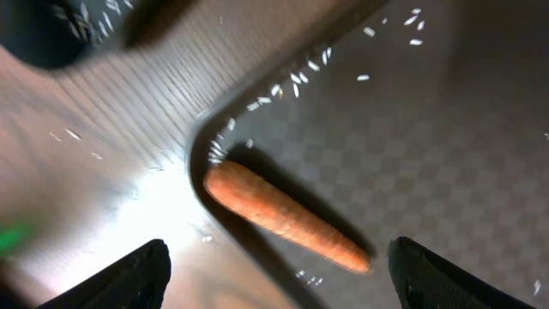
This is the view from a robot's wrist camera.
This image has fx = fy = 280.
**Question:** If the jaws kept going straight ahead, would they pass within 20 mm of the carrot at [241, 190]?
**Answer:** No

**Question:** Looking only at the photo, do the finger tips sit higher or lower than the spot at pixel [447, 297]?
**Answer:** Higher

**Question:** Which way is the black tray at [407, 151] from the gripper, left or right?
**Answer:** Right

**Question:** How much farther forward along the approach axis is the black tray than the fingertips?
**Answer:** 87 mm

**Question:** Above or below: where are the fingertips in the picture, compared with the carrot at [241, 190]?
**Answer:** Below

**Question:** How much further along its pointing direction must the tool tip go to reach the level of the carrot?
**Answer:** 73 mm

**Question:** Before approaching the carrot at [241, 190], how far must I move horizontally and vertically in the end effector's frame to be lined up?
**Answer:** Left by 21 mm, then down by 22 mm

